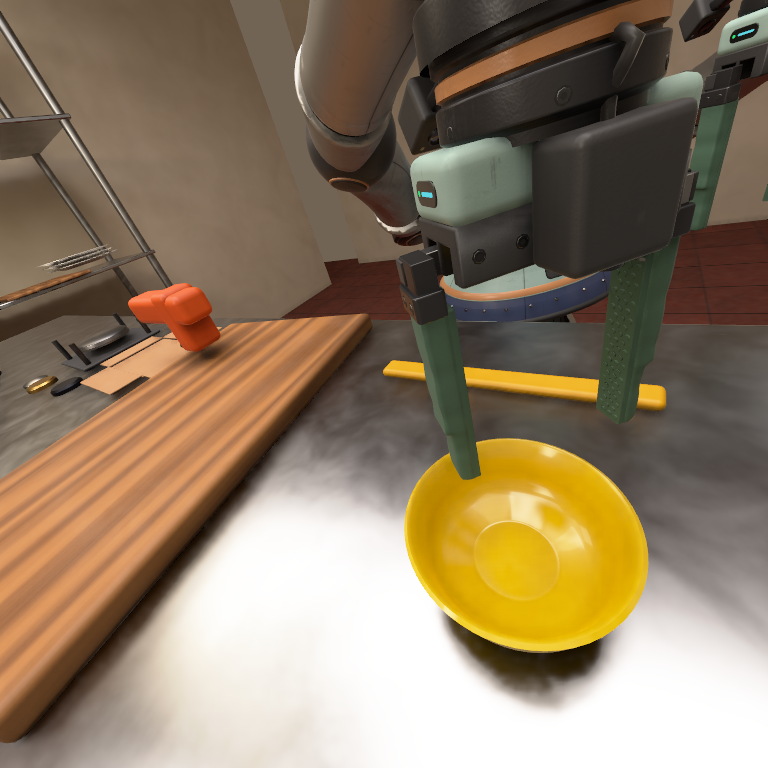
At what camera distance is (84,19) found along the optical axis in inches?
84.75

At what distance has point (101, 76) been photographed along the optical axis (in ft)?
7.383

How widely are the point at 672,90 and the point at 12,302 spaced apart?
7.523 feet

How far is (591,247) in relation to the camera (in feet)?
0.299

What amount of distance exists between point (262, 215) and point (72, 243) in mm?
1589

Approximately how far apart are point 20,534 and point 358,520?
0.329m

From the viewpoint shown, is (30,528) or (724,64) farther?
(30,528)

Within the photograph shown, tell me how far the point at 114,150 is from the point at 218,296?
3.834 ft

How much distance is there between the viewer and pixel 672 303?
6.402ft

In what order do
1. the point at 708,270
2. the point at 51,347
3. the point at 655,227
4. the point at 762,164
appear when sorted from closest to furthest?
1. the point at 655,227
2. the point at 51,347
3. the point at 708,270
4. the point at 762,164

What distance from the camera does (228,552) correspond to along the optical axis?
10.79 inches

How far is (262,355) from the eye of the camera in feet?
1.685

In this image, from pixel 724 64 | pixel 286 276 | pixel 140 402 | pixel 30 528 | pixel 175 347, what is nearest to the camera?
pixel 724 64

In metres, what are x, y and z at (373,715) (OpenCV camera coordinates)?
(-0.005, 0.169, 0.171)

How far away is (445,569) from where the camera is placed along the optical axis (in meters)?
0.202

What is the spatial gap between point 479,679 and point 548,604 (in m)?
0.052

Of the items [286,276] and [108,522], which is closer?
[108,522]

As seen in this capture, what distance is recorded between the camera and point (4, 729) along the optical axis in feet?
0.634

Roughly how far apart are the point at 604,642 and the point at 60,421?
80.7cm

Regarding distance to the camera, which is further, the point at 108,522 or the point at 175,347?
the point at 175,347

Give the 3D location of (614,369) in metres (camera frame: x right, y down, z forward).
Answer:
(0.120, -0.008, 0.173)

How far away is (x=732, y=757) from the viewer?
0.435 ft

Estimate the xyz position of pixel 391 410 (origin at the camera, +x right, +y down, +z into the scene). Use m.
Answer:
(0.008, 0.029, 0.369)
